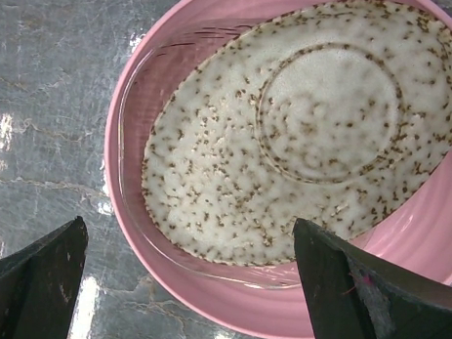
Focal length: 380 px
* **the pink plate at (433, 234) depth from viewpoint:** 200 millimeters
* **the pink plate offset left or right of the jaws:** 128 millimeters to the right
